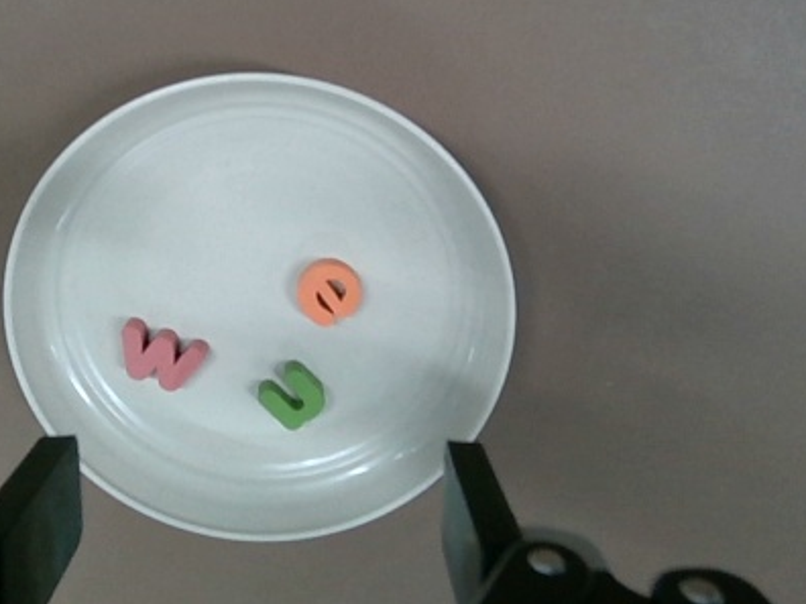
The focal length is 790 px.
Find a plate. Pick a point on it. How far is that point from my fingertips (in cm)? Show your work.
Where the fingertips would meet: at (266, 472), depth: about 16.4 cm
Plate: at (180, 218), depth: about 31.6 cm
Forward = object depth - fingertip depth = 31.6 - 16.4 = 15.2 cm
Right of the fingertips: about -4.5 cm
Down from the fingertips: about -4.7 cm
Total distance = sqrt(forward^2 + right^2 + down^2) = sqrt(15.2^2 + (-4.5)^2 + (-4.7)^2) = 16.5 cm
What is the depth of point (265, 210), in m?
0.315
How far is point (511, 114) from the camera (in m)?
0.309
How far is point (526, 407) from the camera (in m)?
0.343
